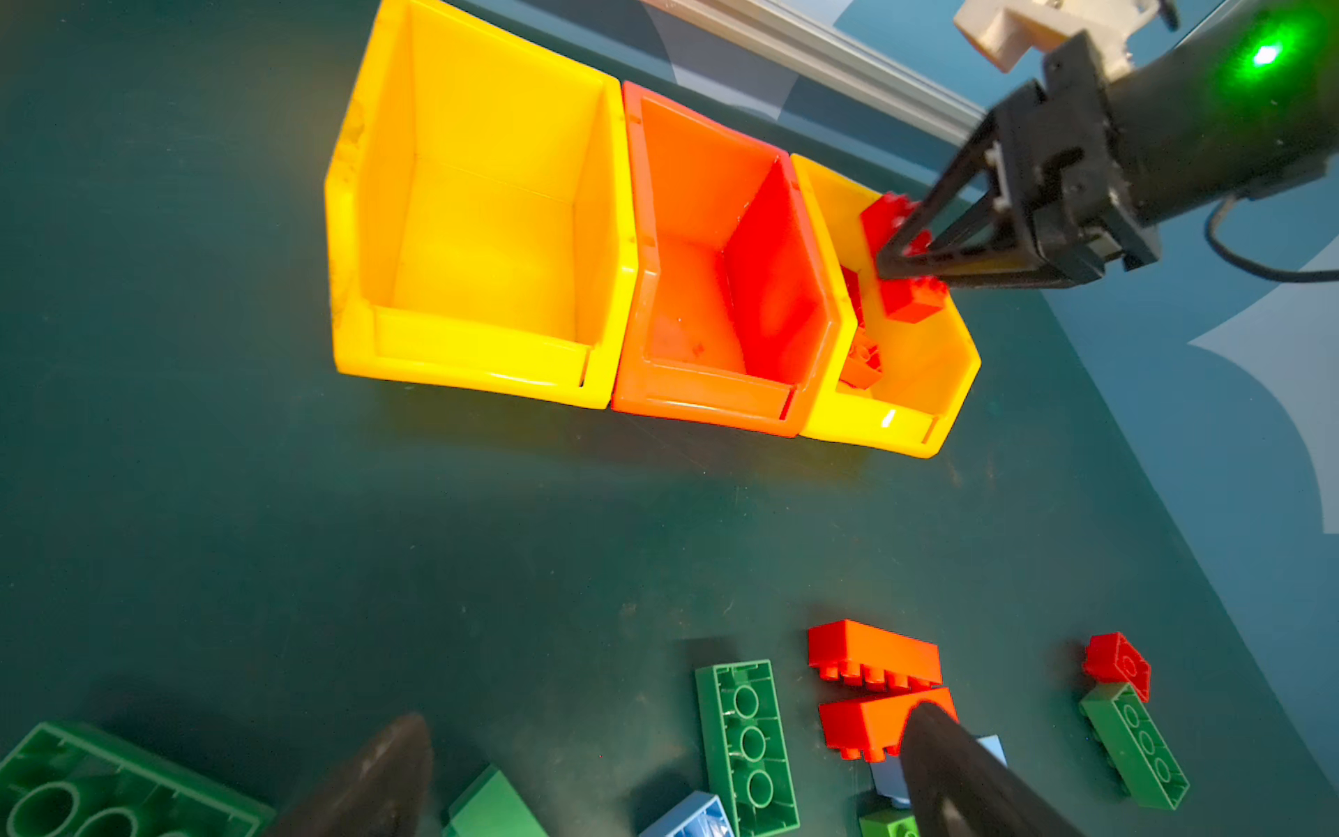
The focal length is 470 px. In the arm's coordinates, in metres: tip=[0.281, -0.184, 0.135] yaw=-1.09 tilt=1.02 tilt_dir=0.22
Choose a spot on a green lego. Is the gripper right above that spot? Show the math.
Green lego: at (490, 812)
Going straight down, the gripper lands at: (538, 733)
Gap right in the picture ~ -0.019 m
Gap up in the picture ~ -0.022 m
Picture right, in the arm's axes = (cos(yaw), sin(yaw)) = (cos(-1.09), sin(-1.09)) = (0.462, -0.887)
Picture up, in the arm's axes = (-sin(yaw), cos(yaw)) = (0.887, 0.462)
Move = gap right * picture right + gap up * picture up = -0.019 * (0.462, -0.887) + (-0.022) * (0.887, 0.462) = (-0.028, 0.007) m
New position = tip + move = (0.281, -0.184) + (-0.028, 0.007) = (0.253, -0.177) m
Distance to move = sqrt((-0.028)**2 + 0.007**2) = 0.029 m
Lined up (within 0.02 m)? 0.029 >= 0.02, so no
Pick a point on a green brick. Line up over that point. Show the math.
Green brick: at (750, 782)
Going straight down, the gripper lands at: (538, 733)
Gap right in the picture ~ 0.091 m
Gap up in the picture ~ -0.019 m
Picture right, in the arm's axes = (cos(yaw), sin(yaw)) = (cos(-1.09), sin(-1.09)) = (0.462, -0.887)
Picture up, in the arm's axes = (-sin(yaw), cos(yaw)) = (0.887, 0.462)
Move = gap right * picture right + gap up * picture up = 0.091 * (0.462, -0.887) + (-0.019) * (0.887, 0.462) = (0.025, -0.089) m
New position = tip + move = (0.281, -0.184) + (0.025, -0.089) = (0.306, -0.273) m
Distance to move = sqrt(0.025**2 + (-0.089)**2) = 0.092 m
Lined up to begin with (within 0.02 m)? 0.092 >= 0.02, so no
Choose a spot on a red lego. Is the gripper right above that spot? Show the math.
Red lego: at (1113, 664)
Going straight down, the gripper lands at: (538, 733)
Gap right in the picture ~ 0.392 m
Gap up in the picture ~ 0.034 m
Picture right, in the arm's axes = (cos(yaw), sin(yaw)) = (cos(-1.09), sin(-1.09)) = (0.462, -0.887)
Picture up, in the arm's axes = (-sin(yaw), cos(yaw)) = (0.887, 0.462)
Move = gap right * picture right + gap up * picture up = 0.392 * (0.462, -0.887) + 0.034 * (0.887, 0.462) = (0.211, -0.332) m
New position = tip + move = (0.281, -0.184) + (0.211, -0.332) = (0.492, -0.516) m
Distance to move = sqrt(0.211**2 + (-0.332)**2) = 0.393 m
Lined up (within 0.02 m)? 0.393 >= 0.02, so no
